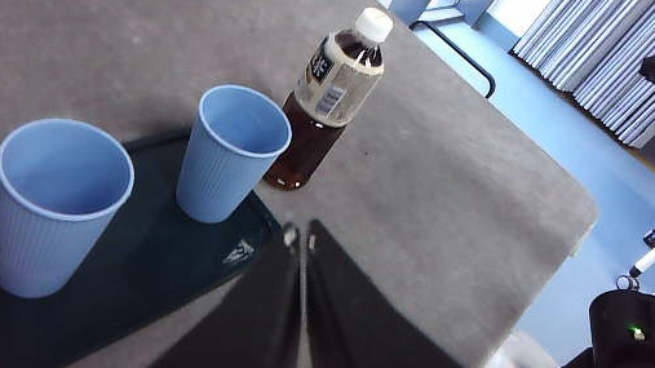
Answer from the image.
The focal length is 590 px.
L/R offset to the dark bottle near column 330, row 98 from the tips? Answer: 2.4 centimeters to the right
tool tip to the tray near column 74, row 329, in tool frame Answer: 16.2 centimeters to the left / 22.6 centimeters down / 22.7 centimeters forward
